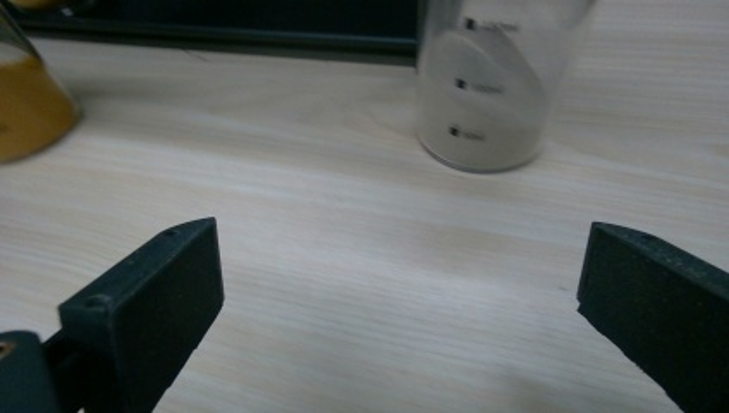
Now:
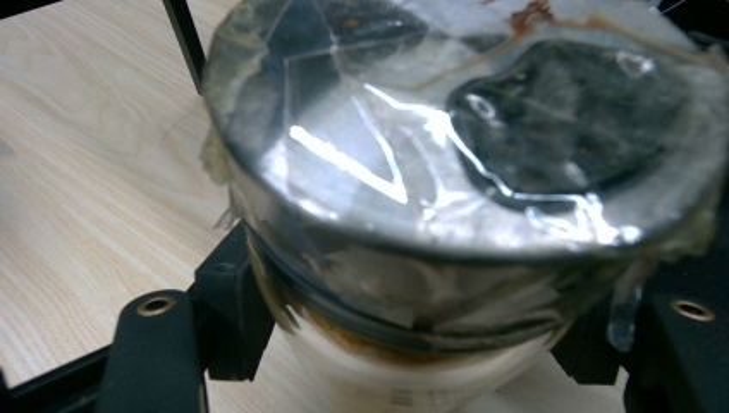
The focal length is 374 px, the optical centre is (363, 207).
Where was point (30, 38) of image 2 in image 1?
out of view
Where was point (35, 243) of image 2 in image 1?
out of view
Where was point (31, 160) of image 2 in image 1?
out of view
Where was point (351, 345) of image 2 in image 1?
out of view
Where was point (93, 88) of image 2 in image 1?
out of view
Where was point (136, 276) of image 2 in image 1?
out of view
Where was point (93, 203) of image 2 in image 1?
out of view
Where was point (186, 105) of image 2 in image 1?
out of view
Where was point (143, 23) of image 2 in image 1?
out of view
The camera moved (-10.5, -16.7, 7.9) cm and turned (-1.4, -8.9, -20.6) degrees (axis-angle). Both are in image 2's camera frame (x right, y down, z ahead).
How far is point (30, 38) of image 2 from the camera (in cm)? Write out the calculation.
Same point in image 1: out of view, so can't triangulate
Estimated depth ≈ 30.2 cm
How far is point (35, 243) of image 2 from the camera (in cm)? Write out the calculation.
Same point in image 1: out of view, so can't triangulate
Estimated depth ≈ 18.3 cm
